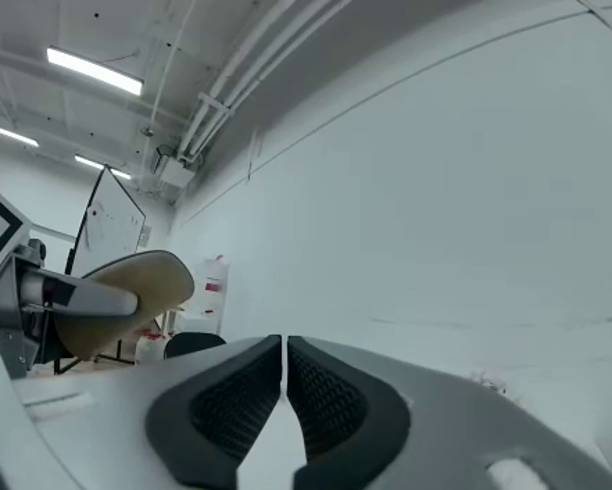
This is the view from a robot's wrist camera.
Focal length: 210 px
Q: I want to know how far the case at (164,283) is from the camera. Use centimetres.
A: 20.6 cm.
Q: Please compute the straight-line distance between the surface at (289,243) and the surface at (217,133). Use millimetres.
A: 2800 mm.
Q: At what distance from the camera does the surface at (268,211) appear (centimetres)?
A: 137.7 cm.
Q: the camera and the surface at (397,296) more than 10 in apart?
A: Yes.
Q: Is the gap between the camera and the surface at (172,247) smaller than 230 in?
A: Yes.
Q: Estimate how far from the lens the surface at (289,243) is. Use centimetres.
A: 114.2 cm.
